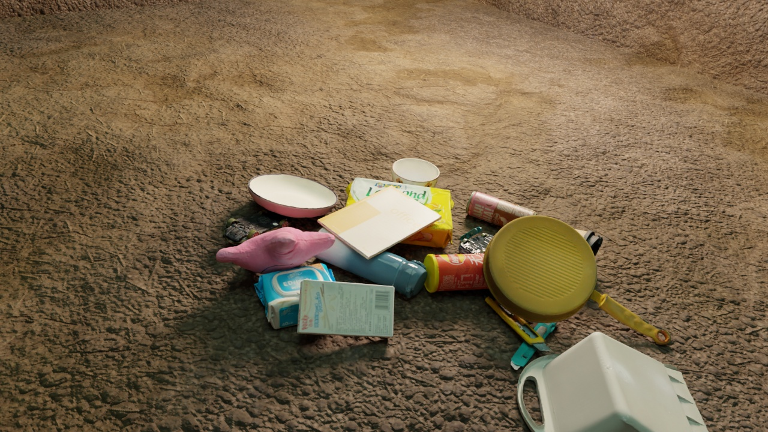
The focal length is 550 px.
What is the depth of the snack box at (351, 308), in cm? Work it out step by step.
Endpoints: (299, 306), (394, 311)
Real size ≈ 15.5 cm
Size in pixels = √((394 − 299)² + (311 − 306)²) = 95 px
Depth = focal length × real size ÷ size in pixels = 550 × 15.5 ÷ 95 = 89.7 cm
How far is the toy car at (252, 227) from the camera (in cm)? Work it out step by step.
Endpoints: (228, 240), (286, 218)
Real size ≈ 12.3 cm
Size in pixels = √((286 − 228)² + (240 − 218)²) = 62 px
Depth = focal length × real size ÷ size in pixels = 550 × 12.3 ÷ 62 = 109.1 cm
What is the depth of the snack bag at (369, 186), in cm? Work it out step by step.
Endpoints: (346, 204), (452, 220)
Real size ≈ 22.7 cm
Size in pixels = √((452 − 346)² + (220 − 204)²) = 107 px
Depth = focal length × real size ÷ size in pixels = 550 × 22.7 ÷ 107 = 116.7 cm
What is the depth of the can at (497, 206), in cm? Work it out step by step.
Endpoints: (472, 192), (536, 213)
Real size ≈ 15.1 cm
Size in pixels = √((536 − 472)² + (213 − 192)²) = 67 px
Depth = focal length × real size ÷ size in pixels = 550 × 15.1 ÷ 67 = 124.0 cm
